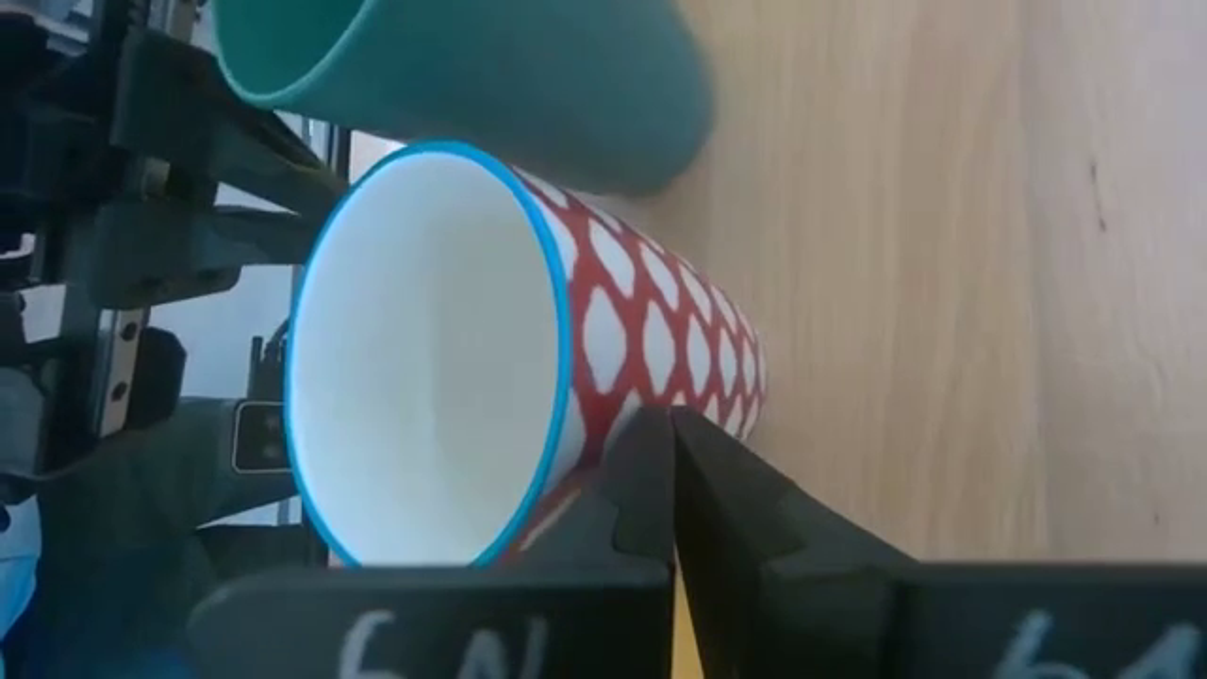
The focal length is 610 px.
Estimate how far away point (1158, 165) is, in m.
0.17
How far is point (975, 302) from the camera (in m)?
0.15
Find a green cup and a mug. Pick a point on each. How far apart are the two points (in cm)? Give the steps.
Green cup: pixel (562, 82), depth ≈ 14.3 cm
Mug: pixel (459, 246), depth ≈ 13.6 cm
Gap in the image plane ≈ 4.6 cm
Depth gap = 14.3 − 13.6 = 0.7 cm
Total distance = √(gap in the image plane² + depth gap²) = √(4.6² + 0.7²) = 4.7 cm
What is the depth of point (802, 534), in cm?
6.3
